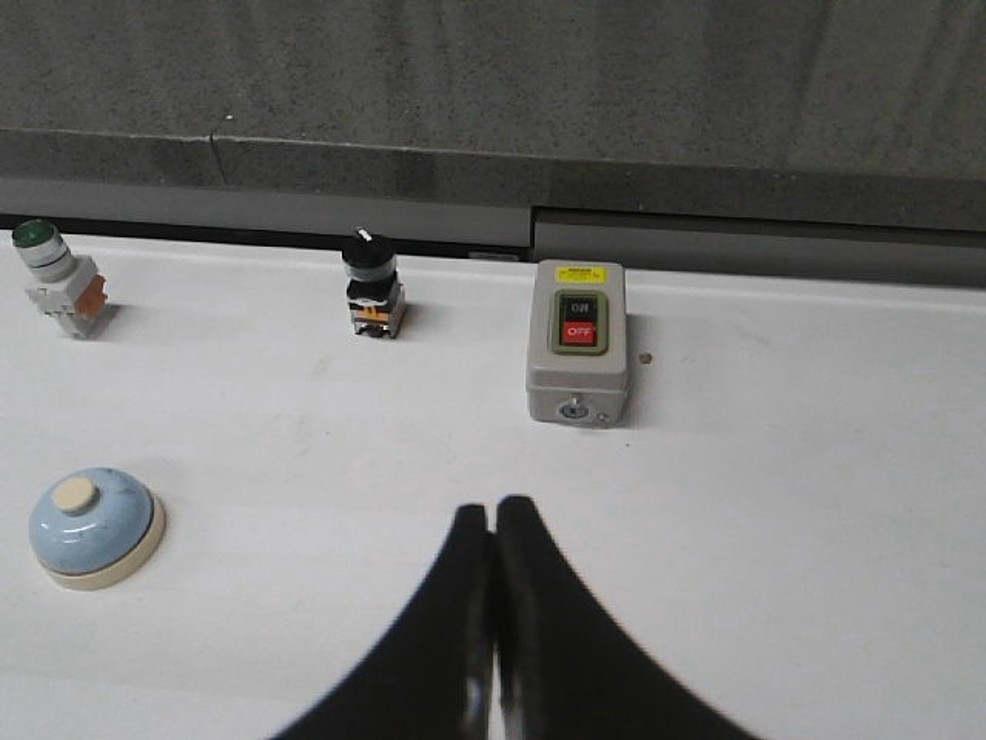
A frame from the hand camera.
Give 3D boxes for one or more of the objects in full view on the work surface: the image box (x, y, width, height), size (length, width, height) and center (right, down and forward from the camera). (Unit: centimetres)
- gray switch box: [527, 261, 102, 166]; [9.5, 5.6, 5.4]; [5.2, -1.5, 47.6] cm

